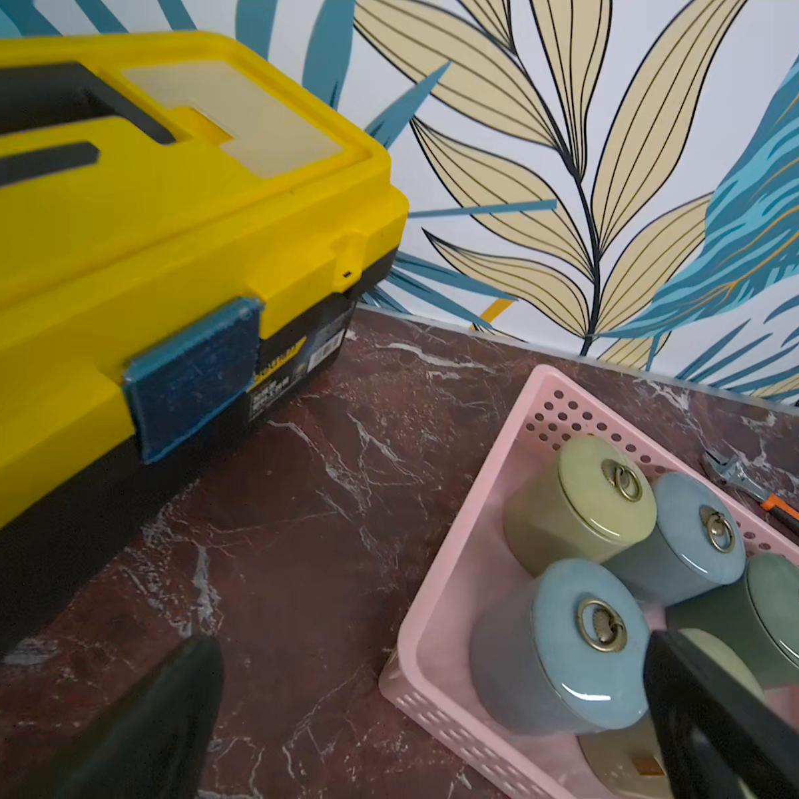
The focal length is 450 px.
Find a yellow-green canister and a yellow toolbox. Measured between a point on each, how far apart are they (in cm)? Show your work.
Yellow-green canister: at (582, 511), depth ≈ 29.3 cm
Yellow toolbox: at (98, 231), depth ≈ 16.0 cm
Offset across the image ≈ 25.1 cm
Depth offset = 29.3 − 16.0 = 13.3 cm
Distance = √(offset across the image² + depth offset²) = √(25.1² + 13.3²) = 28.4 cm
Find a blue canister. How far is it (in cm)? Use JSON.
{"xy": [560, 639], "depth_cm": 23.4}
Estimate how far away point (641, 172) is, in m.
0.420
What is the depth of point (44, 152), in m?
0.173
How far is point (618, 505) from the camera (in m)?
0.296
